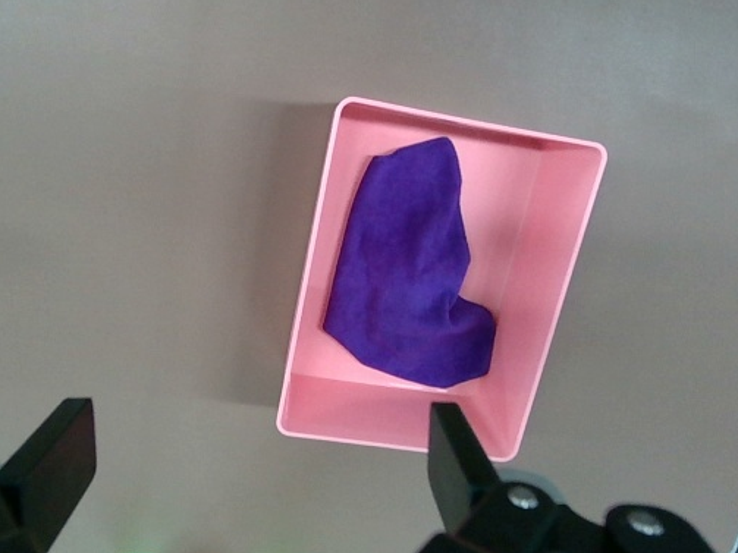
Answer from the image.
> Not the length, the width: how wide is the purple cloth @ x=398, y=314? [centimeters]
14.3 centimeters
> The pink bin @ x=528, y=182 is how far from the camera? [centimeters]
59.0 centimeters
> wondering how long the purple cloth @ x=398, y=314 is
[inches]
10.0 inches
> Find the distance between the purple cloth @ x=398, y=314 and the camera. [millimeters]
587 millimeters
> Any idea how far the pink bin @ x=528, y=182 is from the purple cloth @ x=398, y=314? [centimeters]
19.3 centimeters
